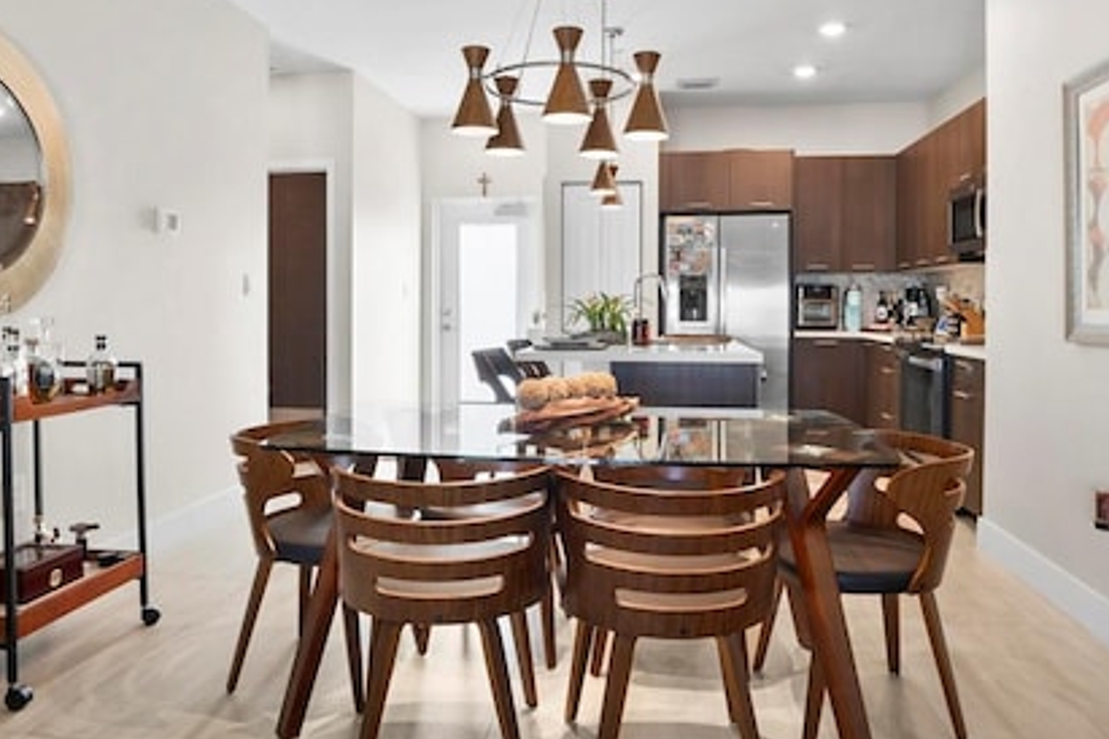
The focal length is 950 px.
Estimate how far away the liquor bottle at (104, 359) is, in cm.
314.6
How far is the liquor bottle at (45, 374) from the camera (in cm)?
287.9
